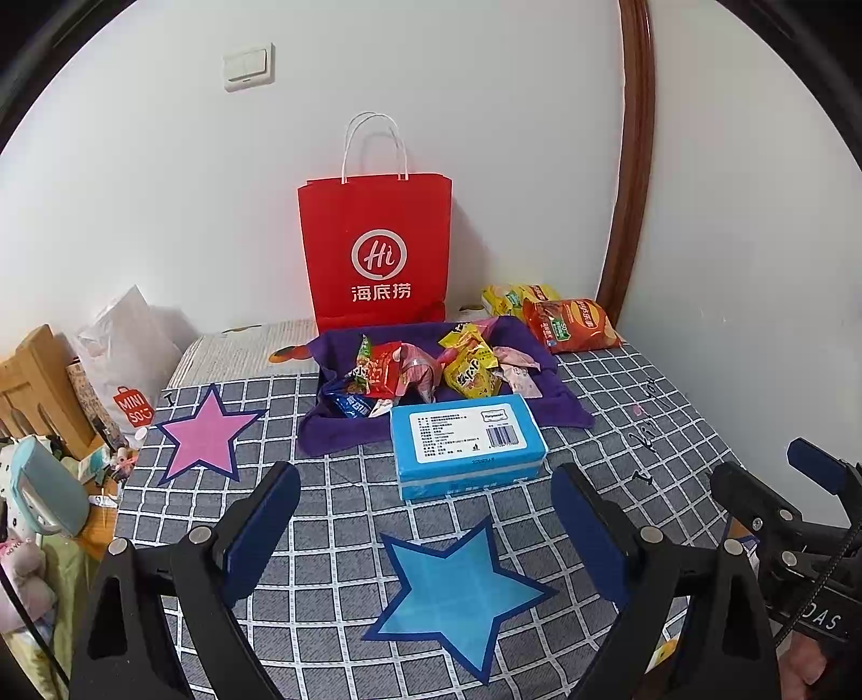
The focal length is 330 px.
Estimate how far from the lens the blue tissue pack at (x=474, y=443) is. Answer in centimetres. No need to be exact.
roughly 32 cm
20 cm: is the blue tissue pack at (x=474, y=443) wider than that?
no
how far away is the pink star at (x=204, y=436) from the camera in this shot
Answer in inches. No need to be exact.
roughly 15 in
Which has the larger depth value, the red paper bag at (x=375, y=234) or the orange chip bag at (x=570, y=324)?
the orange chip bag
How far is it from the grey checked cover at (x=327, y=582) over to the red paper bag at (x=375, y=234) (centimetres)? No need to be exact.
roughly 44 cm
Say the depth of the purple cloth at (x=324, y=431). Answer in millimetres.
roughly 367 mm
